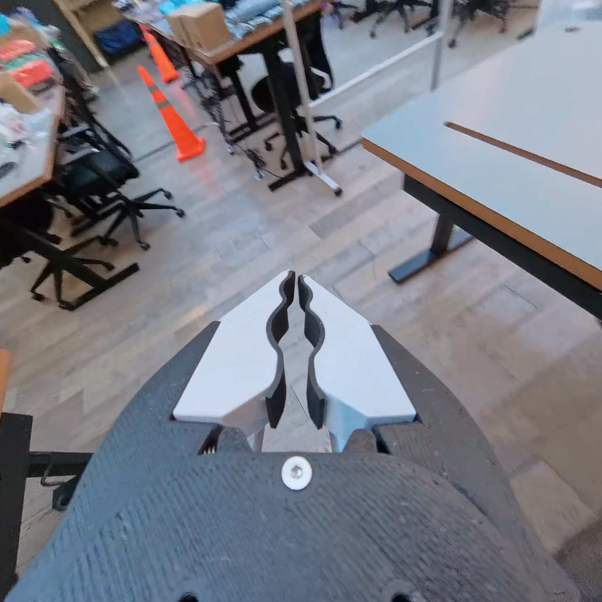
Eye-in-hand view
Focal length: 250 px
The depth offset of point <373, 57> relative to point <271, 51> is 134 cm.
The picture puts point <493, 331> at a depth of 106 cm.
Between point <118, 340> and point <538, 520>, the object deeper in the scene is point <118, 340>.
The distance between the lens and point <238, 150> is 250 cm.
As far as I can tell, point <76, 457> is 101 cm from the camera.
